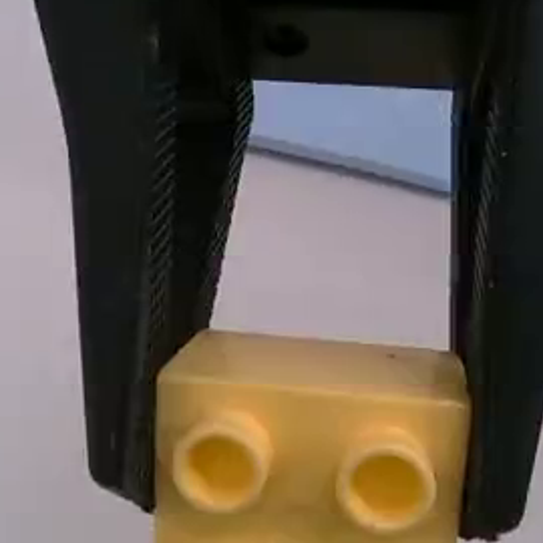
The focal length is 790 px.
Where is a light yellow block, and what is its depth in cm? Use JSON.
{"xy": [310, 455], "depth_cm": 7.5}
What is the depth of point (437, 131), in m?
0.587
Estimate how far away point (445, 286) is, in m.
0.465
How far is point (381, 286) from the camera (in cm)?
45.7
